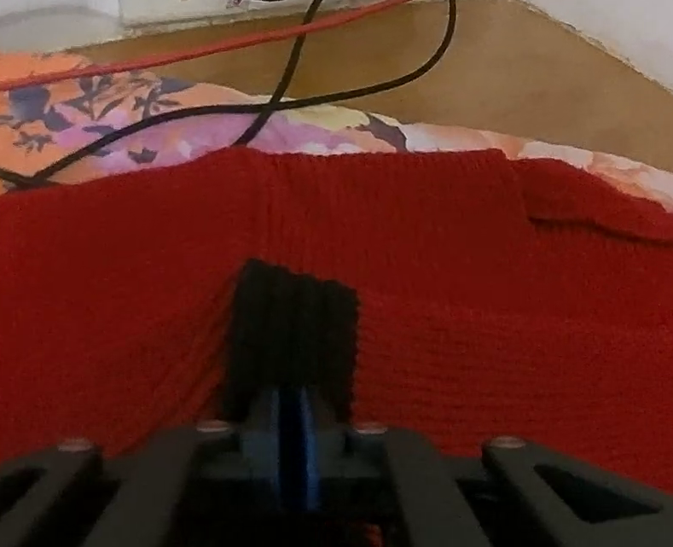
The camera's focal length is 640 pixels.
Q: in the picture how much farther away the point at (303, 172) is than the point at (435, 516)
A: 17.5 cm.
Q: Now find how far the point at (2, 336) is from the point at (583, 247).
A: 23.4 cm.
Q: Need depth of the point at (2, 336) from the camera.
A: 16.7 cm.
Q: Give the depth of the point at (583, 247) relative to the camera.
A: 26.9 cm.
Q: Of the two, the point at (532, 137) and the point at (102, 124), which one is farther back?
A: The point at (532, 137).
